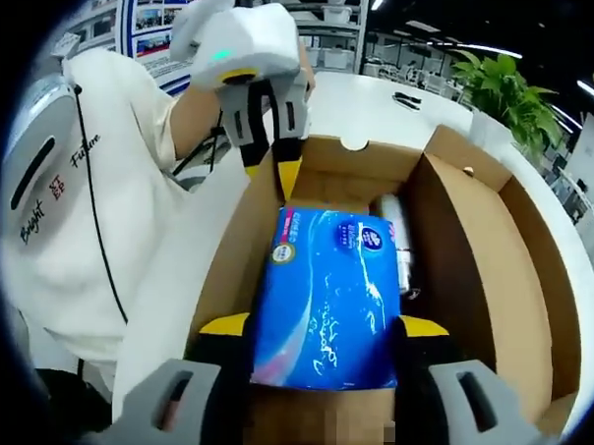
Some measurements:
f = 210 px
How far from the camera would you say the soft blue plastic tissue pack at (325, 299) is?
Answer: About 11.2 cm from the camera.
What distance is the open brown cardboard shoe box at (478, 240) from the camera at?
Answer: Its depth is about 10.4 cm.
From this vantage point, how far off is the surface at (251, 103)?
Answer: It's 16.3 cm away.
